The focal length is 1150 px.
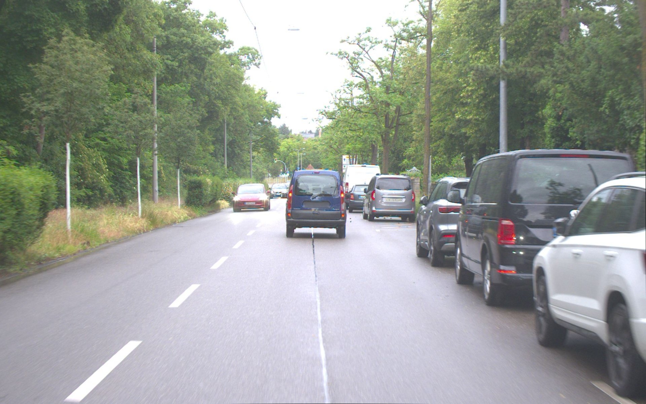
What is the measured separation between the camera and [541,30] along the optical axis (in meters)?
46.2

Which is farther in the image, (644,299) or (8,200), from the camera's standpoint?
(8,200)

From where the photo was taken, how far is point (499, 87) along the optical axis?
158 ft

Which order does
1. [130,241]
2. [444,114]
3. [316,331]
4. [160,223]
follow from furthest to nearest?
[444,114], [160,223], [130,241], [316,331]

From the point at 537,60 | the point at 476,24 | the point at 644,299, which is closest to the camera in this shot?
the point at 644,299

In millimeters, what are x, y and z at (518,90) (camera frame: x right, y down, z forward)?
(8386, -4507, 48800)

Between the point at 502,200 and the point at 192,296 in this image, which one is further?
the point at 192,296

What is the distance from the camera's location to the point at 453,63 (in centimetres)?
6129

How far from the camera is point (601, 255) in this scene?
29.8ft

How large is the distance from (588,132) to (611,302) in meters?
23.7

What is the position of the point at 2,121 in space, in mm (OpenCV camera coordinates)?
(-12210, -2907, 44198)

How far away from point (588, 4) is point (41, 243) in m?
31.2

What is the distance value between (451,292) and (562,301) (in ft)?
18.6

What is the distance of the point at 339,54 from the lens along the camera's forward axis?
7813 cm

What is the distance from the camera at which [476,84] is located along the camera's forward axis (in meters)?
49.4

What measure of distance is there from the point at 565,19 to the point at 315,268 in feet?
95.6

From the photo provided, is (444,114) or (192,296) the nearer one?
(192,296)

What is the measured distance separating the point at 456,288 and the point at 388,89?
59.6 metres

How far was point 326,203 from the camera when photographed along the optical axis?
29966 millimetres

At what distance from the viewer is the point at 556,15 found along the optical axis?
149ft

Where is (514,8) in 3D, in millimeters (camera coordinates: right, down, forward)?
(7875, -7633, 46913)

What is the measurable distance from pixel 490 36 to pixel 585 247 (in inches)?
1680

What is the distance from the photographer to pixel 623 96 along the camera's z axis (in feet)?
92.9
